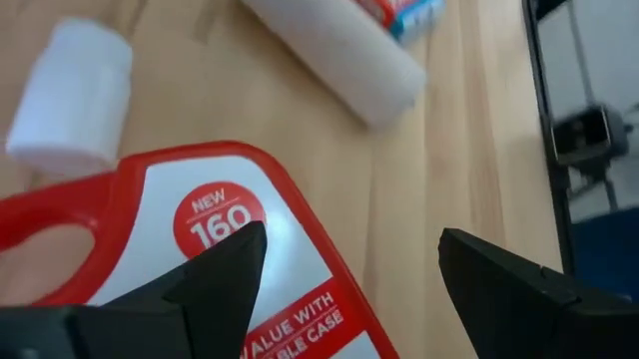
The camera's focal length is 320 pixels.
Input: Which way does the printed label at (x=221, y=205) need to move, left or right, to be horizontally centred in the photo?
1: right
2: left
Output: 1
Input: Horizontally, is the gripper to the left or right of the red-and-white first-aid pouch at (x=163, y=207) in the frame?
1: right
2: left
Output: 1
